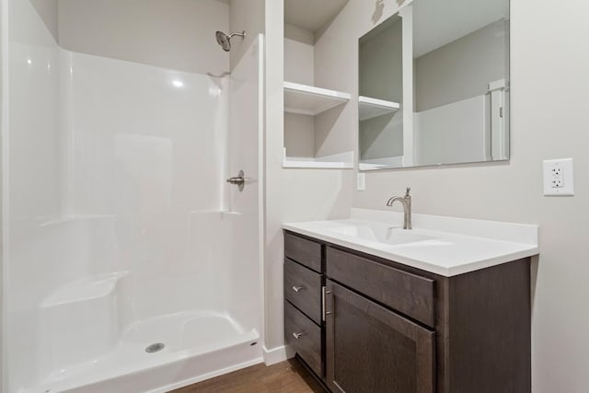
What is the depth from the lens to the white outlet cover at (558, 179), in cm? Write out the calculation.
Edges: (558, 158), (558, 195)
True size across the view ~ 12.4 cm
Apparent size = 195 - 158 = 37 px
Focal length ~ 280 px
Distance from the camera = focal length * true size / apparent size = 280 * 12.4 / 37 = 93.8 cm
